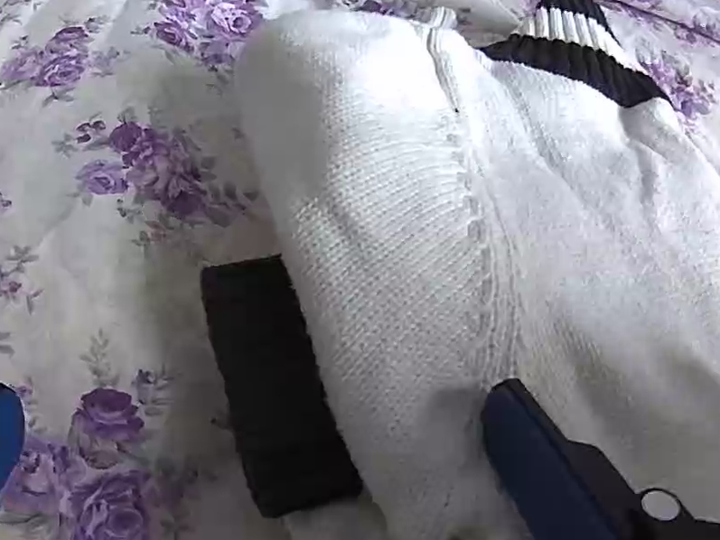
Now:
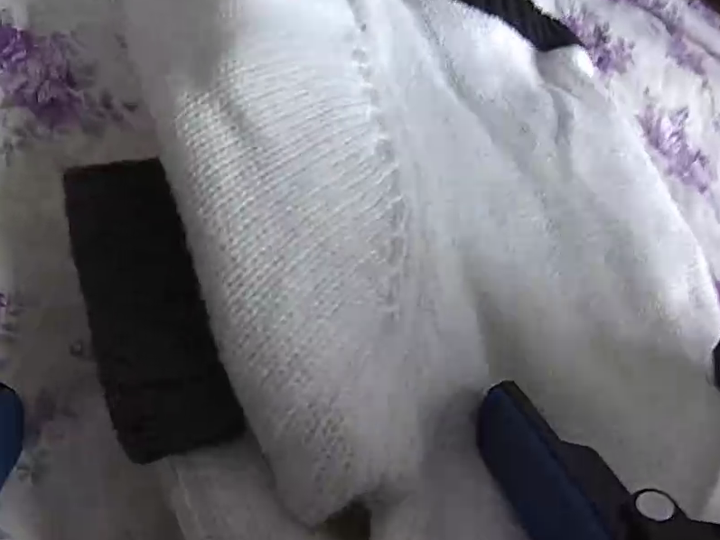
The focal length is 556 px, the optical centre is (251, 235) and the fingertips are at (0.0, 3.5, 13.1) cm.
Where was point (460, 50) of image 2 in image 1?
[549, 119]
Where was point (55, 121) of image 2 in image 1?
[185, 213]
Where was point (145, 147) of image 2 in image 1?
[268, 242]
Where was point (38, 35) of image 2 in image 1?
[161, 132]
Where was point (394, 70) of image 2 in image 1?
[486, 148]
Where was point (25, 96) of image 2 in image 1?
[156, 191]
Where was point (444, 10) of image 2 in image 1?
[531, 81]
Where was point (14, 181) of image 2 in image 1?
[152, 270]
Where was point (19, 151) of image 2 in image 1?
[155, 242]
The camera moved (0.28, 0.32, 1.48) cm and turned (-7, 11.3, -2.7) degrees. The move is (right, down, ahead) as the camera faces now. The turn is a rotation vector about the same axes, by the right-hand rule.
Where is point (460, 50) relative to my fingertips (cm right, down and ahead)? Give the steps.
In image 1: (549, 119)
Lens distortion: too large to triangulate
Depth by eye ≈ 16.3 cm
Right of the camera ≈ 6.7 cm
Down from the camera ≈ -6.0 cm
Offset = (right, down, depth) − fingertips = (6.7, -6.0, 16.3) − (0.0, 3.5, 13.1) = (6.7, -9.5, 3.2) cm
Would the fingertips close on that exact spot? no
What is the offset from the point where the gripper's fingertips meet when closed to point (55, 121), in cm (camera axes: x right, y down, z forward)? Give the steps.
In image 1: (185, 213)
Lens distortion: too large to triangulate
Depth by eye ≈ 15.3 cm
Right of the camera ≈ -5.7 cm
Down from the camera ≈ -3.3 cm
Offset = (right, down, depth) − fingertips = (-5.7, -3.3, 15.3) − (0.0, 3.5, 13.1) = (-5.7, -6.8, 2.2) cm
Would the fingertips close on that exact spot? no
